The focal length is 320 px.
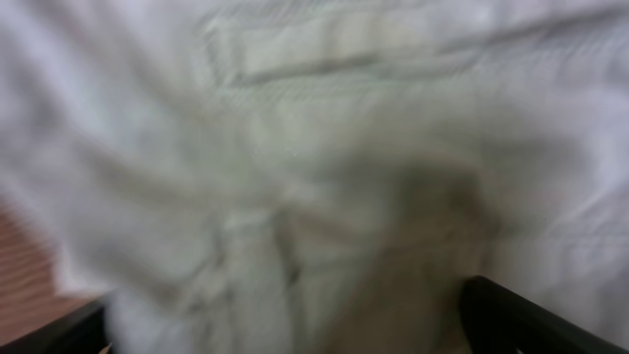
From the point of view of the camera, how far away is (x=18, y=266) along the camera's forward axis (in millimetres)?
151

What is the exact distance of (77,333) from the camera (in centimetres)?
6.2

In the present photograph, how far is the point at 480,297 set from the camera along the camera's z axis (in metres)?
0.085

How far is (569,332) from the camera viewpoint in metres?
0.060

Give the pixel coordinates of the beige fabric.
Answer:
[324,147]

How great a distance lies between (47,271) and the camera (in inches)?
5.81

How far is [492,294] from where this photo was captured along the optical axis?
0.080 meters

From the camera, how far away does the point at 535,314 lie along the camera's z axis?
2.66 inches
